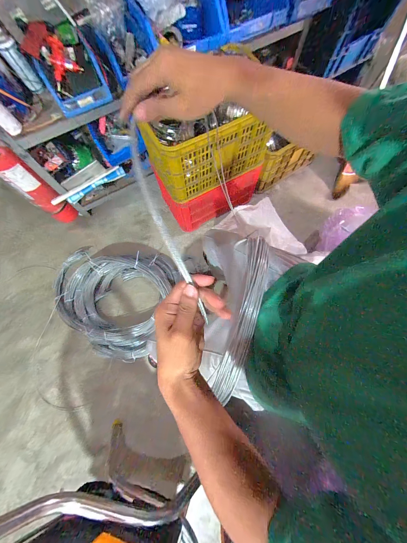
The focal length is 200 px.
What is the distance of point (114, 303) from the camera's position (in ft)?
3.869

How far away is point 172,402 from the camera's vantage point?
0.256 metres

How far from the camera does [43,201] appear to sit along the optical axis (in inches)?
44.17

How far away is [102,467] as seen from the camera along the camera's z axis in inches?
39.84

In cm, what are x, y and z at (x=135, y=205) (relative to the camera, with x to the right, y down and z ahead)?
(-46.0, -44.9, 136.6)

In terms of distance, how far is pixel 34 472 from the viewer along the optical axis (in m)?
1.089

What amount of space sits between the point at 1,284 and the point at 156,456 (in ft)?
4.456

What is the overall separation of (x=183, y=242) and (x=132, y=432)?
43.61 inches

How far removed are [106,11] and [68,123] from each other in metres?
0.422

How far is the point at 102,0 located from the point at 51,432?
6.690 ft

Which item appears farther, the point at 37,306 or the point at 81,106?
the point at 37,306

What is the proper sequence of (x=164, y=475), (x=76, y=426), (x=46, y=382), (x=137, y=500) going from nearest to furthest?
1. (x=137, y=500)
2. (x=164, y=475)
3. (x=76, y=426)
4. (x=46, y=382)

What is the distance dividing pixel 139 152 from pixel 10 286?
1.156 meters

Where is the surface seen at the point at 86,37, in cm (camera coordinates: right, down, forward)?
(-44.2, -88.5, 76.5)

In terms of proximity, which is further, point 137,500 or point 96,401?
point 96,401

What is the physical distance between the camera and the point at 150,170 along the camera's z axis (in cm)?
121.2

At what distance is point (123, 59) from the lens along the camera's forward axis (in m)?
0.826

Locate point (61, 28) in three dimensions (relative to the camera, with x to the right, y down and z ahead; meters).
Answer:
(-0.520, -0.890, 0.740)

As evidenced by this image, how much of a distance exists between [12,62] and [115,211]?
703 mm

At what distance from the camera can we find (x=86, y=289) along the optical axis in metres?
1.152

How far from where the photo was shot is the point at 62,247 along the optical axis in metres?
1.407

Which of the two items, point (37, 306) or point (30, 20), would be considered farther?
point (37, 306)

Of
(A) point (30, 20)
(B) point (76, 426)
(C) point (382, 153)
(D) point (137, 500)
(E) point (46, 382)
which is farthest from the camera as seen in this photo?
(E) point (46, 382)
